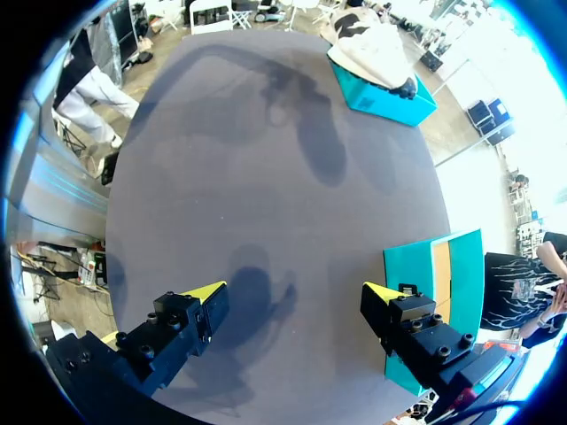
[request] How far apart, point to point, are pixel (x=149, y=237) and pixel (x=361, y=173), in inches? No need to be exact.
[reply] 19 in
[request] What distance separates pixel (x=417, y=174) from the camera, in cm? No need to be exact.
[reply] 48 cm
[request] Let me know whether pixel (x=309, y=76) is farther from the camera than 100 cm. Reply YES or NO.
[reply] NO
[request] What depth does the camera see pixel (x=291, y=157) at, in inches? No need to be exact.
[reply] 15 in
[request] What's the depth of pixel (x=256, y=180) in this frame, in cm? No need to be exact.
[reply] 36 cm
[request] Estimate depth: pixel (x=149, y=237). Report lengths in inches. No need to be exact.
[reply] 11 in
